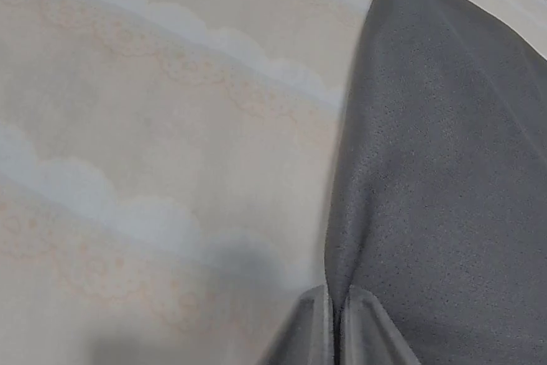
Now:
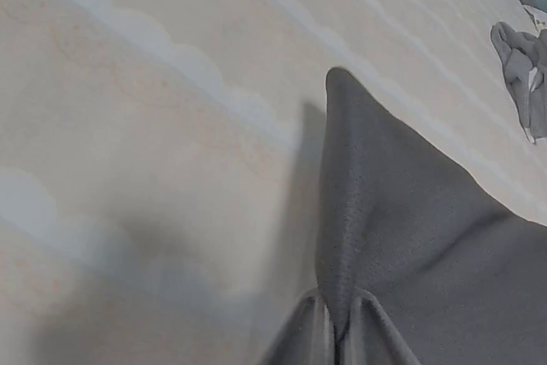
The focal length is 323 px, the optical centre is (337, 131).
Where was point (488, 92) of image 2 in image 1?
[531, 4]
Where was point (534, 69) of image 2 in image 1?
out of view
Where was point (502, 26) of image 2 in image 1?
out of view
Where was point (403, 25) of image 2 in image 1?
out of view
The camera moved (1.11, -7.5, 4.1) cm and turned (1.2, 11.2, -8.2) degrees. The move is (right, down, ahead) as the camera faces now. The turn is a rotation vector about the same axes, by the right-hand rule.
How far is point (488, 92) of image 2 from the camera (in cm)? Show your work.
Match in image 1: (531, 4)
Lens distortion: too large to triangulate
Depth ~ 36.0 cm
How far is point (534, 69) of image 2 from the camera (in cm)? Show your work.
Match in image 1: out of view, so can't triangulate
Depth ~ 44.6 cm
